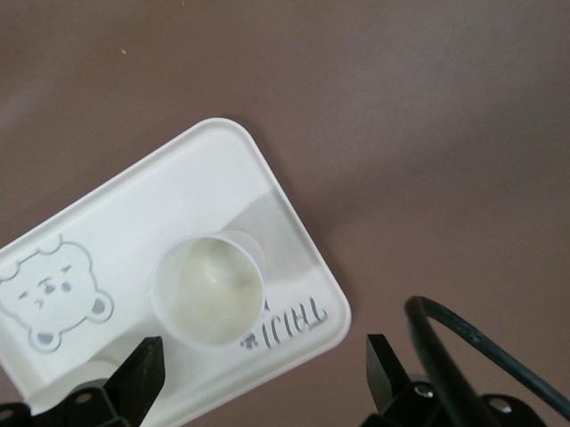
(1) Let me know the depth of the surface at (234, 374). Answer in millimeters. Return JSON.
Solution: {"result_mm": 319}
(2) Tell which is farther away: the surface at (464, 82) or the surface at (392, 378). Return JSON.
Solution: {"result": "surface at (464, 82)"}
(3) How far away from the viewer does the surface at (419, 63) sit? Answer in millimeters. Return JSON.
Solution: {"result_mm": 279}
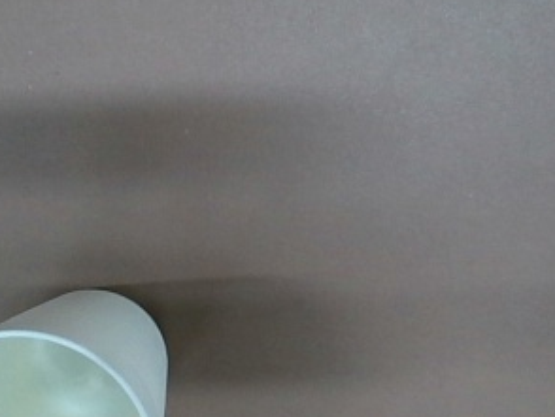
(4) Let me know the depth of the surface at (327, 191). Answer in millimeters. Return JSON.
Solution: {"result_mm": 277}
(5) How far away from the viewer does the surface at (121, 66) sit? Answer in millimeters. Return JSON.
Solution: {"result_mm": 270}
